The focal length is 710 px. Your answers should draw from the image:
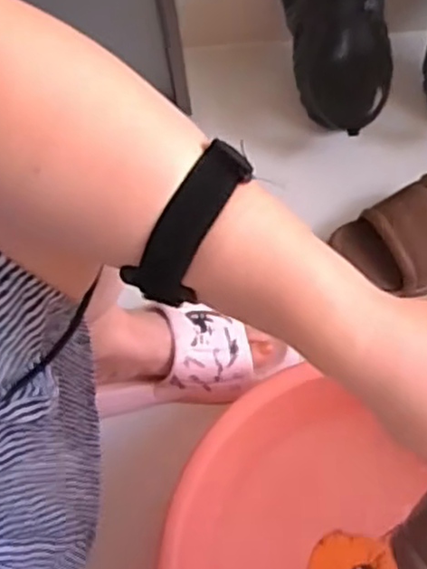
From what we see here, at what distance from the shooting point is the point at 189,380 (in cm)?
72.2

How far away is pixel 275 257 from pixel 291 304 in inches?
0.79

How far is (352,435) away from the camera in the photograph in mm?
707

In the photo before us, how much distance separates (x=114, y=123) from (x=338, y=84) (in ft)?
1.914

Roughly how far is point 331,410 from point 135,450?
221 mm

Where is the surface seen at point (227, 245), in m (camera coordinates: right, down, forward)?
(0.006, -0.016, 0.287)

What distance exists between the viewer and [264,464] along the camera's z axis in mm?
712

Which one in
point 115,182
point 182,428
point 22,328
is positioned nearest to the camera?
point 115,182

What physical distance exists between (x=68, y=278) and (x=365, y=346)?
178mm

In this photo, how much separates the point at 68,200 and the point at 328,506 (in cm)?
52.1

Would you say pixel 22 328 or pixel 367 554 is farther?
pixel 367 554

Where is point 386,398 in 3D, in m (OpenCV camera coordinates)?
(0.072, 0.047, 0.297)

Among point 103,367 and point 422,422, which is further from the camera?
point 103,367

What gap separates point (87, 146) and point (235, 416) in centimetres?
40.4

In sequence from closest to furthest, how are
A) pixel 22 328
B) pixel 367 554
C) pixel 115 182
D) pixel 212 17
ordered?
pixel 115 182 < pixel 22 328 < pixel 367 554 < pixel 212 17

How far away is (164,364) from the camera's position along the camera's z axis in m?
0.720

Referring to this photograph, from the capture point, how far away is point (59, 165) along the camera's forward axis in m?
0.279

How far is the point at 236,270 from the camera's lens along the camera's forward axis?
11.30 inches

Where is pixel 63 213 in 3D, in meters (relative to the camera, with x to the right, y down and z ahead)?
(-0.062, -0.029, 0.292)

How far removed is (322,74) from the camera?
805mm

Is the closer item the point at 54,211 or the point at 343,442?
the point at 54,211

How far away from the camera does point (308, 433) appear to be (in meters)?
0.711

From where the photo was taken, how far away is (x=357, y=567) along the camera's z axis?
27.07 inches
